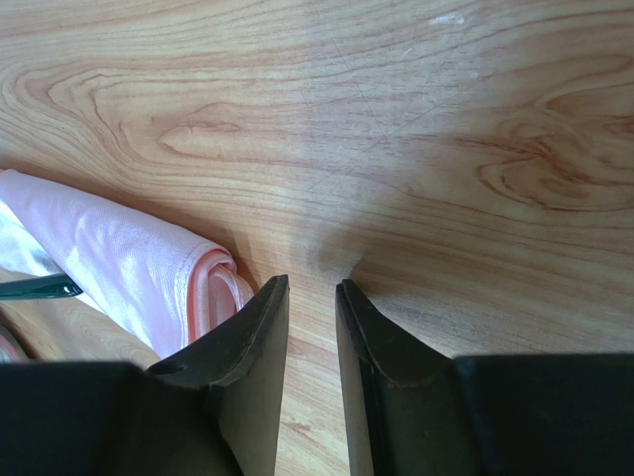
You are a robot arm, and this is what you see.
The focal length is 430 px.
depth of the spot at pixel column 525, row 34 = 8.5 centimeters
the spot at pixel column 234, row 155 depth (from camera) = 15.2 centimeters
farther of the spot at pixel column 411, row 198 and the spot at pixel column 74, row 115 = the spot at pixel column 74, row 115
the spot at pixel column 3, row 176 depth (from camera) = 25.9 centimeters
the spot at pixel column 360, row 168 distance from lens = 12.3 centimeters
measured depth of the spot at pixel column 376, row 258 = 13.7 centimeters
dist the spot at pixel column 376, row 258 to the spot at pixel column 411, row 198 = 2.6 centimeters
